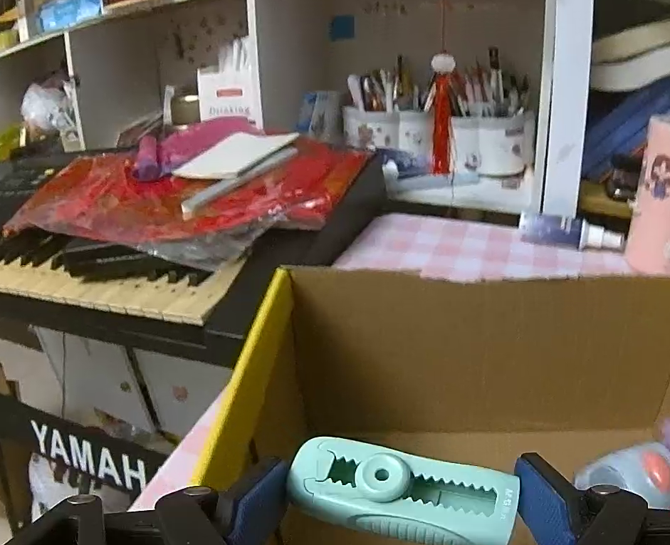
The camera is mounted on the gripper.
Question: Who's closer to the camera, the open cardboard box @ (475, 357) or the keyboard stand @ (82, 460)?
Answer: That's the open cardboard box.

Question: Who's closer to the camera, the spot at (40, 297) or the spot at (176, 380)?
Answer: That's the spot at (40, 297).

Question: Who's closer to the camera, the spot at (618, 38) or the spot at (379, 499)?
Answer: That's the spot at (379, 499).

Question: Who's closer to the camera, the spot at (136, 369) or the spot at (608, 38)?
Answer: That's the spot at (608, 38).

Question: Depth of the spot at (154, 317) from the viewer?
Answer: Approximately 46.1 centimeters.

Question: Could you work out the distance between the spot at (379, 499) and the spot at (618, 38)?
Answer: That's roughly 58.8 centimeters.

